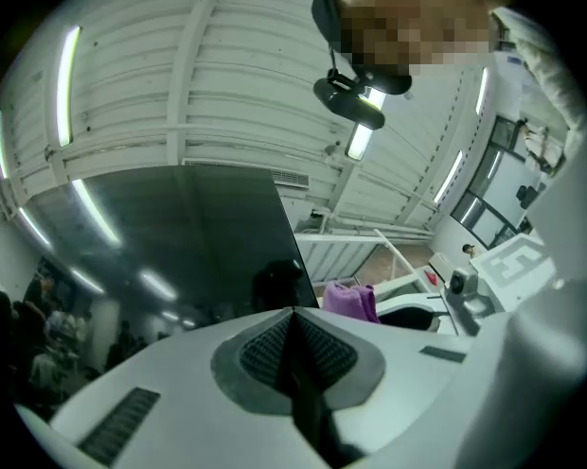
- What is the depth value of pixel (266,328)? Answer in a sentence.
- The photo places pixel (266,328) at a depth of 7.7 cm.
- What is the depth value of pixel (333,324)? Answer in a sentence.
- The photo places pixel (333,324) at a depth of 7.8 cm.
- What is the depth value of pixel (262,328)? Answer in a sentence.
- The photo places pixel (262,328) at a depth of 7.6 cm.
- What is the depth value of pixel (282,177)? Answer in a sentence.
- The photo places pixel (282,177) at a depth of 120.9 cm.
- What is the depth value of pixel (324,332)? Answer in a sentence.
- The photo places pixel (324,332) at a depth of 7.4 cm.
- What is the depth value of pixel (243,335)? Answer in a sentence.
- The photo places pixel (243,335) at a depth of 6.6 cm.
